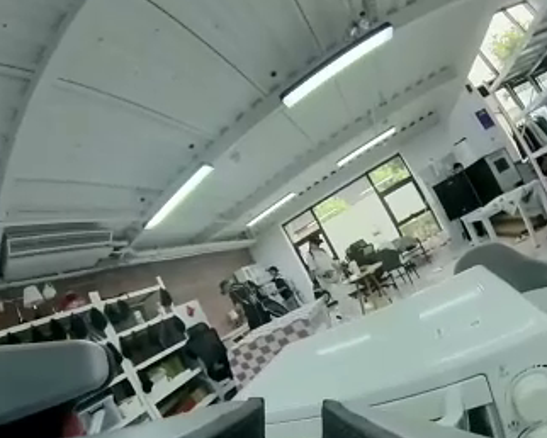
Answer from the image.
What depth does the camera see the oven @ <422, 340> at?
1. 1.3 feet 2. 2.1 feet 3. 0.7 feet 4. 0.4 feet
Answer:
3
How far does the camera sit from pixel <304, 87>?
1. 13.5 feet 2. 7.6 feet 3. 23.9 feet 4. 42.3 feet
Answer:
2
Find the distance between pixel <432, 67> and the camera.
1. 2.0 feet 2. 6.3 feet 3. 11.3 feet 4. 3.6 feet
Answer:
3
Is pixel <116, 267> set back farther from the camera than pixel <391, 197>?
1. Yes 2. No
Answer:
2
